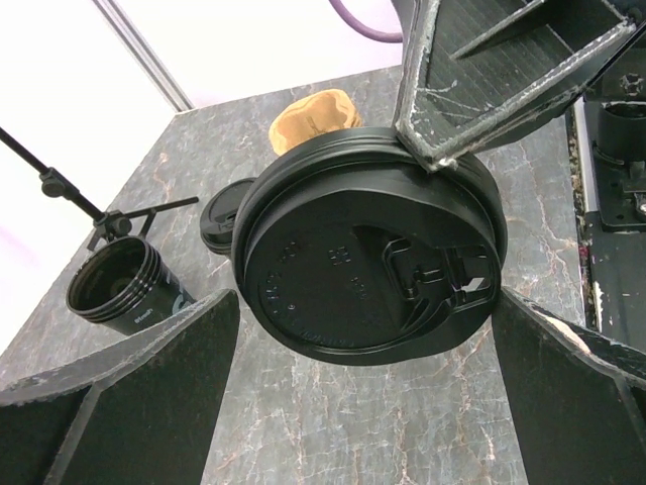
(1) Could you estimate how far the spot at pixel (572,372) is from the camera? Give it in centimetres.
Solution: I'd estimate 8.5 centimetres.
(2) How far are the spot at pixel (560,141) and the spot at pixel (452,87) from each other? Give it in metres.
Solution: It's about 0.406 metres.
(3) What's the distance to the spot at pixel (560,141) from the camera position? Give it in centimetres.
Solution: It's about 45.1 centimetres away.
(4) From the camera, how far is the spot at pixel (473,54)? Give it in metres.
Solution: Roughly 0.124 metres.
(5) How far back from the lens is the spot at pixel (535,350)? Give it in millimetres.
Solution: 104 millimetres.
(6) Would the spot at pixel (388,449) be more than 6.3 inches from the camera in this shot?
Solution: Yes.
